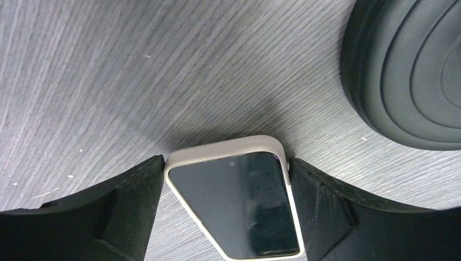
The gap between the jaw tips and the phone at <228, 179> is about 15 millimeters.
